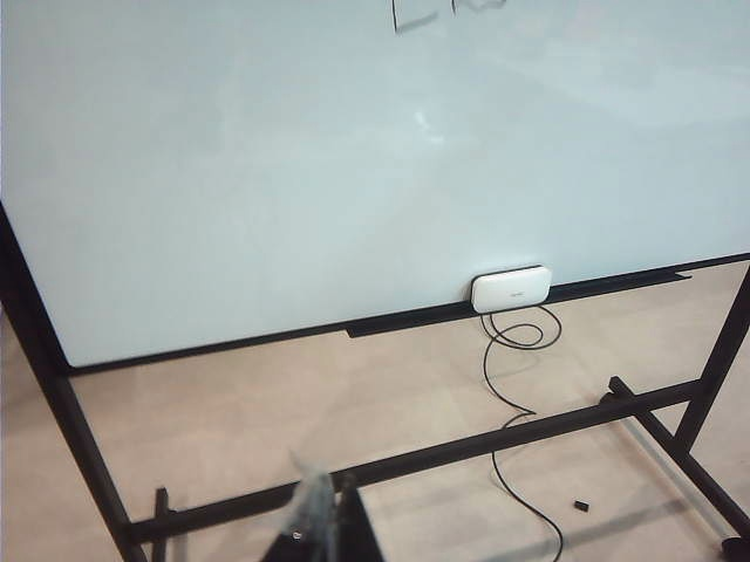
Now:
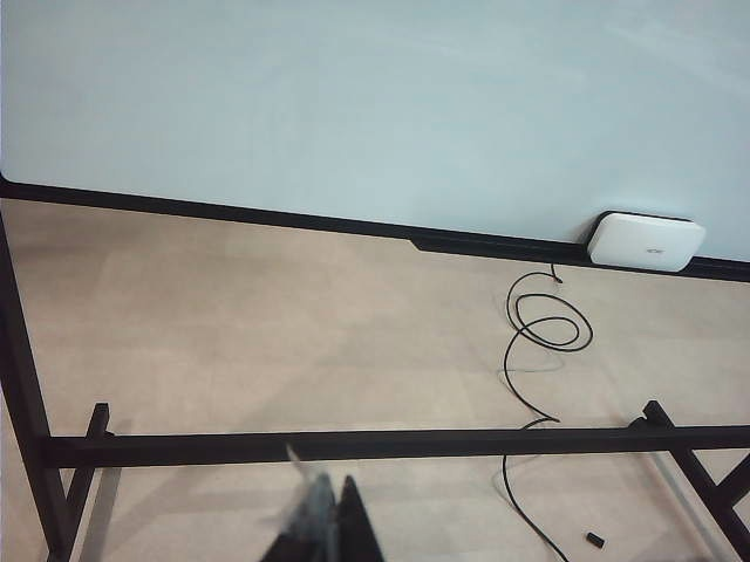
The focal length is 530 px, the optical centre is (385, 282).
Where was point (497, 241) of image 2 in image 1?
[406, 314]
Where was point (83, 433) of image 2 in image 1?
[152, 516]
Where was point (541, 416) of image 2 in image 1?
[523, 411]
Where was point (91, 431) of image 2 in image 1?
[158, 512]
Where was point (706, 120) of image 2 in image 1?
[519, 205]
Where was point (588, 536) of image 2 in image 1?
[575, 504]
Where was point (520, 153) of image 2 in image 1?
[400, 258]
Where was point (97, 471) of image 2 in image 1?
[169, 541]
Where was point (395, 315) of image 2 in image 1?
[386, 353]
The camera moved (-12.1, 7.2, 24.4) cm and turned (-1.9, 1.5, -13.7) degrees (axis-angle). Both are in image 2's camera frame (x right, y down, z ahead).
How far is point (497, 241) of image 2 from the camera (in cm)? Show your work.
Match in image 1: (406, 314)
Lens distortion: small
Without the rotation = (406, 314) rotated by (1.9, -1.5, 13.7) degrees = (386, 299)
Disparity in x = 386 - 497 = -111 px
Pixels from centre = 386 - 385 = 1 px
Depth = (focal length * move right - pixels from centre * move ahead) / disparity = (530 * (-12.1) - 1 * 24.4) / (-111) = (-6413 - 24.4) / (-111) = -6437.4 / (-111) = 58.0 cm
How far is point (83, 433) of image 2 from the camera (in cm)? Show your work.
Match in image 1: (152, 516)
Lens distortion: small
Without the rotation = (152, 516) rotated by (1.9, -1.5, 13.7) degrees = (91, 435)
Disparity in x = 91 - 83 = 8 px, too small to triangulate
Depth ~ 103.4 cm
